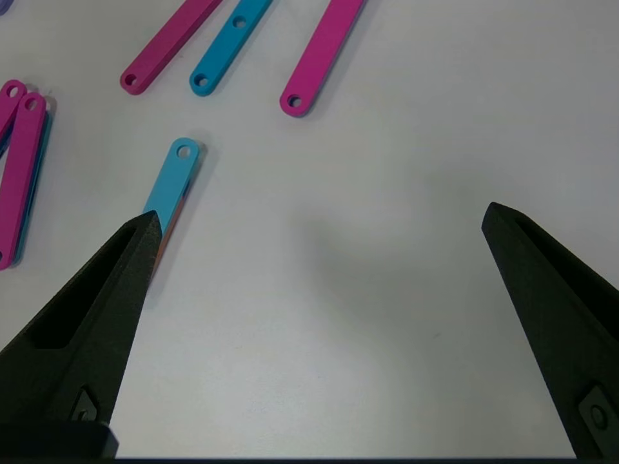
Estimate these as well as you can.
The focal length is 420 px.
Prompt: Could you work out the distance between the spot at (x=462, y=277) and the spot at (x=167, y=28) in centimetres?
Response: The distance is about 26.4 cm.

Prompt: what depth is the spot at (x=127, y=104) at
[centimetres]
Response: Roughly 29.8 cm.

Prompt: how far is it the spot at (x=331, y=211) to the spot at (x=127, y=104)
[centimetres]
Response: About 16.8 cm, straight-line.

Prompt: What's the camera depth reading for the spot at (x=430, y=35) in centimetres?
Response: 28.7 cm.

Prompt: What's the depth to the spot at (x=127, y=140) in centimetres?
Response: 29.3 cm, roughly.

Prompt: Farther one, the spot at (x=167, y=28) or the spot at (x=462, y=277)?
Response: I think the spot at (x=167, y=28).

